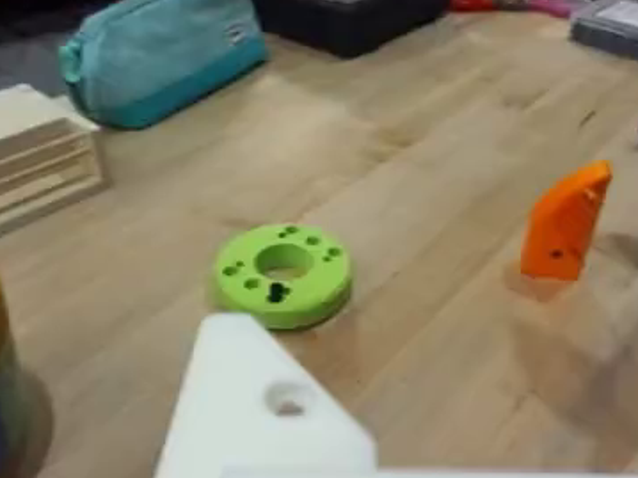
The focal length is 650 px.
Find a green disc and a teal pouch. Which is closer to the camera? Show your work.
Green disc: at (269, 285), depth ≈ 39.9 cm
Teal pouch: at (171, 43), depth ≈ 60.7 cm
Depths: 39.9 < 60.7
Answer: green disc
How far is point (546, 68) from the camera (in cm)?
75.6
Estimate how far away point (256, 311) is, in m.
0.39
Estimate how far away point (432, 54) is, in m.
0.77
